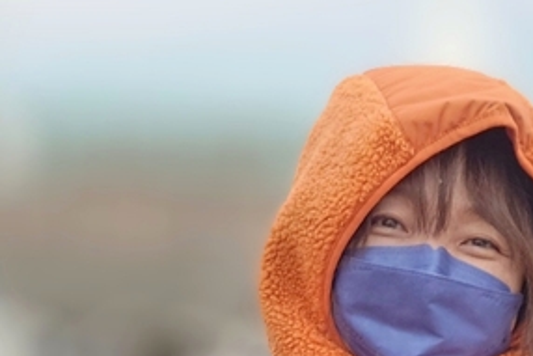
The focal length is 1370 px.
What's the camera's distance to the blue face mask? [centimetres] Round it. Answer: 93
